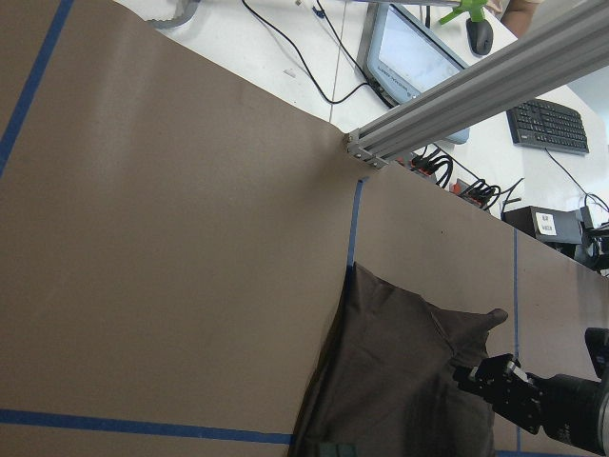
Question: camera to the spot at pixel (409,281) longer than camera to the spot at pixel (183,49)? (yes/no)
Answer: yes

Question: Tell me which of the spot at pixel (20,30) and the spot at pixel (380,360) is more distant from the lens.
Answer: the spot at pixel (380,360)

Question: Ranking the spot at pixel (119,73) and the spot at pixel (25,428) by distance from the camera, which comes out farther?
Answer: the spot at pixel (119,73)

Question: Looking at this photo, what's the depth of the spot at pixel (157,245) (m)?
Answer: ~0.445 m

